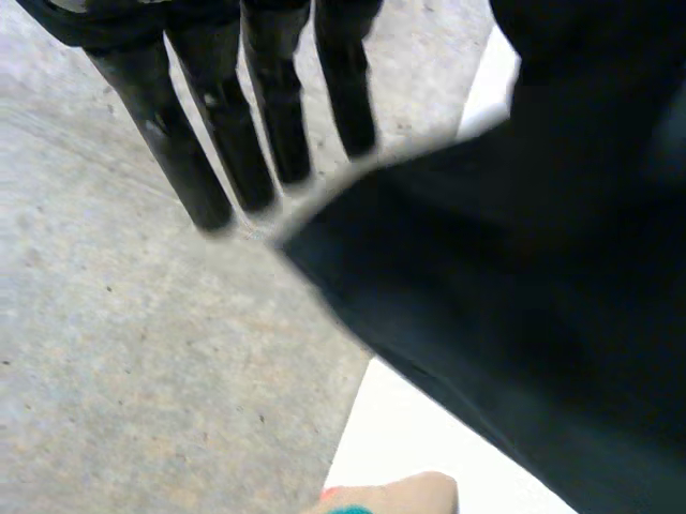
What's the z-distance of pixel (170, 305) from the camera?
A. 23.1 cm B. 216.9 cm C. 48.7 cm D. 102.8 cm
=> C
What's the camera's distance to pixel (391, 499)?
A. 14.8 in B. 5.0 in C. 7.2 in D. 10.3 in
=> D
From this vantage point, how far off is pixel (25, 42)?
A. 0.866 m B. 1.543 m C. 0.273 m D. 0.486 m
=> D
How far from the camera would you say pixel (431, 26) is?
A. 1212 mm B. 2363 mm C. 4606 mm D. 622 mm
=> D
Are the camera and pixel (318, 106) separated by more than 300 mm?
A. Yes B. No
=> A
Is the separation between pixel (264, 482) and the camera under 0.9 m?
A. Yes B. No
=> A
